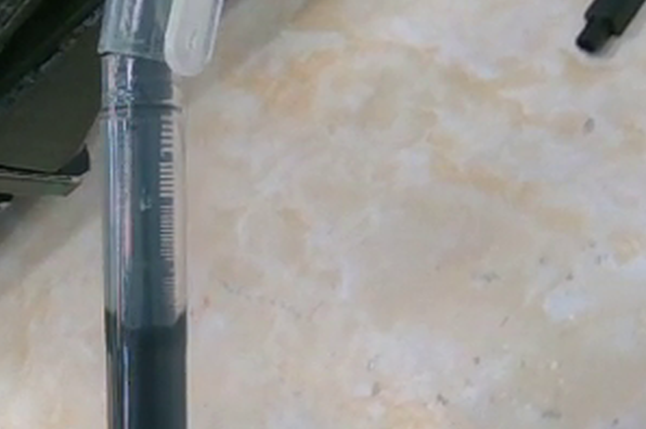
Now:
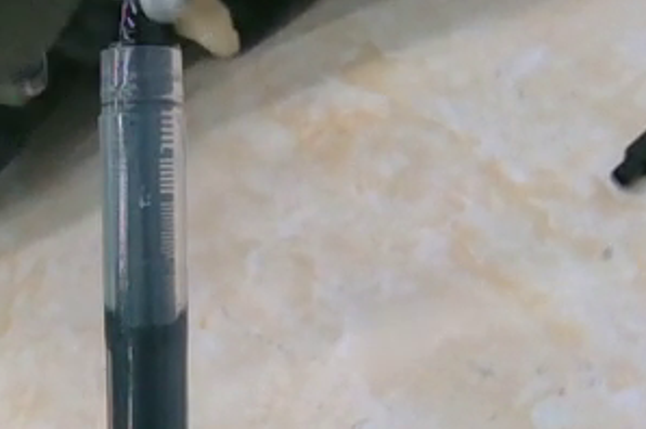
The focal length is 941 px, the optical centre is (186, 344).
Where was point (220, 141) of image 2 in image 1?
[191, 120]
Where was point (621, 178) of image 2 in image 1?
[587, 45]
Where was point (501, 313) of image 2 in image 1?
[493, 213]
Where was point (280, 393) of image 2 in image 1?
[291, 350]
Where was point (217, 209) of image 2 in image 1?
[199, 186]
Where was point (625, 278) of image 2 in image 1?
[612, 145]
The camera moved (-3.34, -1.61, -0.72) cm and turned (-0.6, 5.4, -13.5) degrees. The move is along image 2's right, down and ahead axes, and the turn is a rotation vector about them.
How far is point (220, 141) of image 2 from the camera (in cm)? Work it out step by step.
Match in image 1: (191, 120)
Lens distortion: small
With the camera's turn undone = (191, 120) rotated by (0.6, -5.4, 13.5) degrees = (156, 106)
Disparity in x = 156 - 220 = -64 px
Pixels from centre = 156 - 186 = -30 px
Depth = (focal length · move right - pixels from centre · move ahead) / disparity = (941 · (-3.34) - (-30) · (-0.72)) / (-64) = (-3142.94 - 21.6) / (-64) = -3164.54 / (-64) = 49.4 cm
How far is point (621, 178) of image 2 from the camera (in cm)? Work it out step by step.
Match in image 1: (587, 45)
Lens distortion: small
With the camera's turn undone = (587, 45) rotated by (0.6, -5.4, 13.5) degrees = (545, 134)
Disparity in x = 545 - 621 = -76 px
Pixels from centre = 545 - 186 = 359 px
Depth = (focal length · move right - pixels from centre · move ahead) / disparity = (941 · (-3.34) - 359 · (-0.72)) / (-76) = (-3142.94 - (-258.48)) / (-76) = -2884.46 / (-76) = 38.0 cm
